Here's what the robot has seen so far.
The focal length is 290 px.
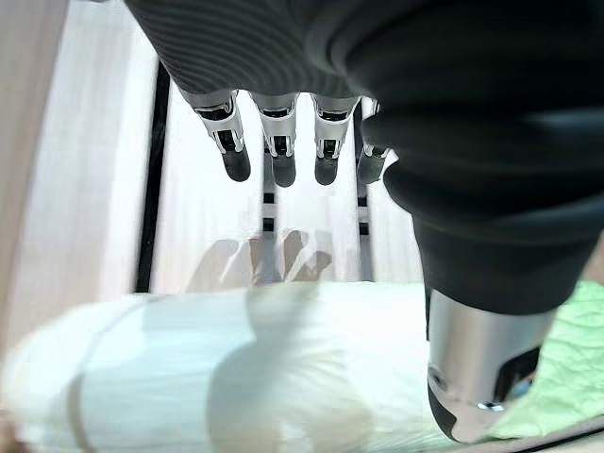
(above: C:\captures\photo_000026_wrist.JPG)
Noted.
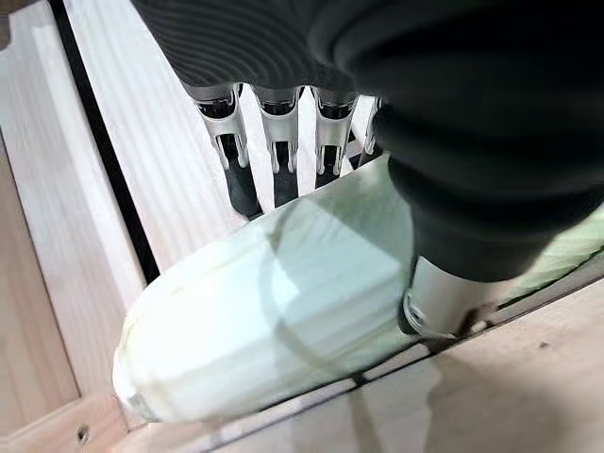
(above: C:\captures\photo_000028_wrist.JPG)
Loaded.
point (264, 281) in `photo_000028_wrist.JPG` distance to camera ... 11.0 centimetres
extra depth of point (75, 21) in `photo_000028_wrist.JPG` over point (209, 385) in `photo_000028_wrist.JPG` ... 13.4 centimetres
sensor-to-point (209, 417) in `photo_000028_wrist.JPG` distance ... 11.3 centimetres
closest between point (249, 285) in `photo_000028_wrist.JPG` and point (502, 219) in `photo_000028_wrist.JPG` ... Point (502, 219) in `photo_000028_wrist.JPG`
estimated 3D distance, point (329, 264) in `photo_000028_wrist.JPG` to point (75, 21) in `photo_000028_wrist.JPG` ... 31.1 centimetres
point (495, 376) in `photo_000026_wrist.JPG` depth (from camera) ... 7.3 centimetres
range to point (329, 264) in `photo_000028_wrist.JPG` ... 10.8 centimetres
